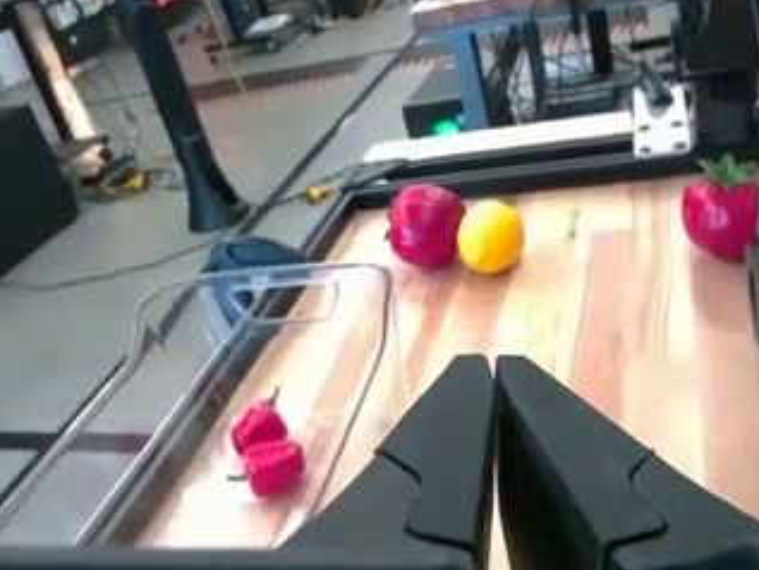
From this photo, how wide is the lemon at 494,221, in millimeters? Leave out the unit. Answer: 51
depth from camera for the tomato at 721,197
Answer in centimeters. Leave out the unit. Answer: 53.2
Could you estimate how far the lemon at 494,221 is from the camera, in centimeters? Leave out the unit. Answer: 60.6
